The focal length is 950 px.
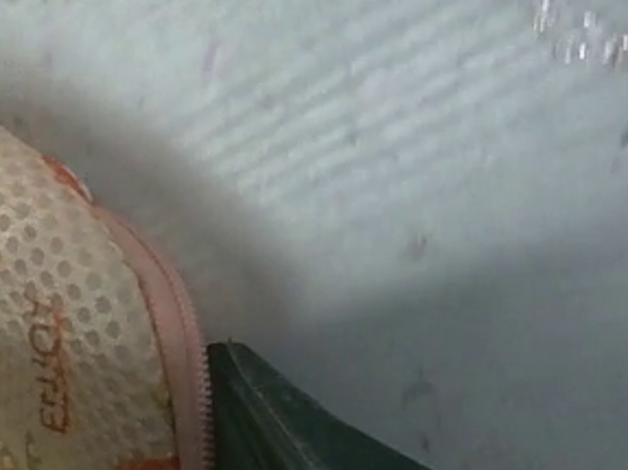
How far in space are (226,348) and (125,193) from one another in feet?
0.112

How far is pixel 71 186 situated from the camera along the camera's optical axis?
0.137m

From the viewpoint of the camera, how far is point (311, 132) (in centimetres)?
14.2

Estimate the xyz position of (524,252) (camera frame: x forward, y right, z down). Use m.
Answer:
(0.134, 0.026, 0.002)

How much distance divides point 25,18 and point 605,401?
106mm

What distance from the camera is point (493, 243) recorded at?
135 mm

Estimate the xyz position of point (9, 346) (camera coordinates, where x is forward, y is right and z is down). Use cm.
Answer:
(13.3, -4.4, 1.6)

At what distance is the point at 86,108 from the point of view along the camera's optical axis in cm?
15.4

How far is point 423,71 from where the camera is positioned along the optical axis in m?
0.135

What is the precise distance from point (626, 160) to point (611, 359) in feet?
0.083

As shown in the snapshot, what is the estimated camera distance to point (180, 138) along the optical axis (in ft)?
0.489

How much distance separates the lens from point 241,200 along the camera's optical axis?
14.7 cm

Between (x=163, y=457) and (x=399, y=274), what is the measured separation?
42 mm

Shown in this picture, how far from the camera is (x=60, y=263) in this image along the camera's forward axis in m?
0.131

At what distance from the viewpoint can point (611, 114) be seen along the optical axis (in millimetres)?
129

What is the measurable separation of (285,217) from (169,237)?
2.0 centimetres

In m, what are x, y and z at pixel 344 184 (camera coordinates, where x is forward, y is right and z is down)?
(0.141, 0.004, -0.007)
